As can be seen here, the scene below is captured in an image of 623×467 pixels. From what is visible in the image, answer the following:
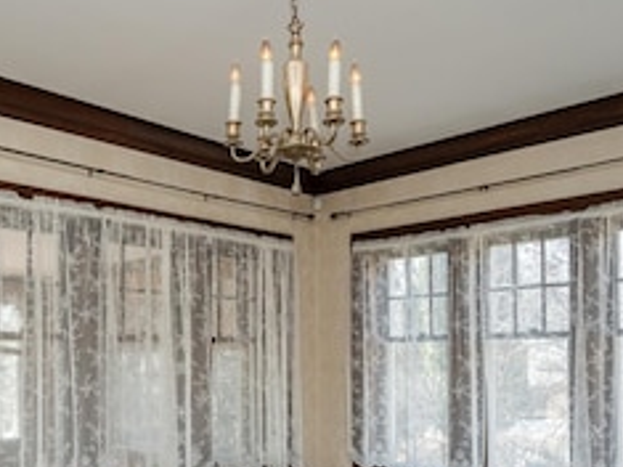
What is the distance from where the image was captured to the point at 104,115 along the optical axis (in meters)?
3.95

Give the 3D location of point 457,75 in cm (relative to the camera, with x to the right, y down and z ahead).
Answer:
(68, -74, 380)

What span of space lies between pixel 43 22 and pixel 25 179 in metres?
0.92

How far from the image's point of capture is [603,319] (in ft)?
13.4

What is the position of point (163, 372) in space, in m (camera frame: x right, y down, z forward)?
(-0.88, 0.82, 3.97)

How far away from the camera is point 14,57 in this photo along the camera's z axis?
324 cm

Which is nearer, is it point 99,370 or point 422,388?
point 99,370

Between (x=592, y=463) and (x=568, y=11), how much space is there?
2.34 meters

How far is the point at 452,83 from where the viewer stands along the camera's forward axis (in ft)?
12.8

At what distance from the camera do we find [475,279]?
453cm

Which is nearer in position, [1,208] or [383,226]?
[1,208]

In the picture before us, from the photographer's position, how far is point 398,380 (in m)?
4.76

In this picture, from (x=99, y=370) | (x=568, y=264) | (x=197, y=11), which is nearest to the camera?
(x=197, y=11)

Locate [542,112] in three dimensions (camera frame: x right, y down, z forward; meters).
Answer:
(1.27, -0.64, 4.44)

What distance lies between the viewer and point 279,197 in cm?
517

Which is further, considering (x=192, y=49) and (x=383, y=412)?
(x=383, y=412)

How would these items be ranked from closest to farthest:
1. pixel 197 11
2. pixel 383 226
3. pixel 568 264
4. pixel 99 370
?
pixel 197 11, pixel 99 370, pixel 568 264, pixel 383 226

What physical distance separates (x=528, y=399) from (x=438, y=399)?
1.89 feet

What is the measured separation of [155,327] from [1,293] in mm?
967

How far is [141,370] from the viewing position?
3.86 m

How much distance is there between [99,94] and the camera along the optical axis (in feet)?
12.3

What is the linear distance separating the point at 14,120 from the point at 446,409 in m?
3.10

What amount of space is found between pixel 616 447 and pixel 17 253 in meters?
3.32
